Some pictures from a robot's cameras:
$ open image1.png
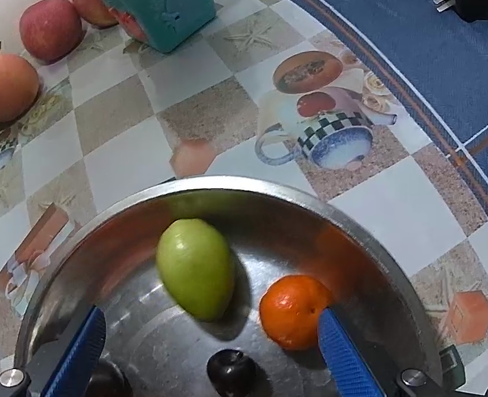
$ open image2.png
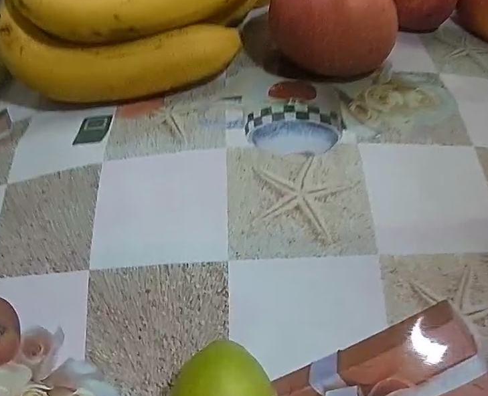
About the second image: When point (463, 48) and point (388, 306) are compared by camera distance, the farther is point (463, 48).
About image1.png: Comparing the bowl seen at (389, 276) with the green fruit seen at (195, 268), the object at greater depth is the green fruit.
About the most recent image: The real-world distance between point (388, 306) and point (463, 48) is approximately 206 millimetres.
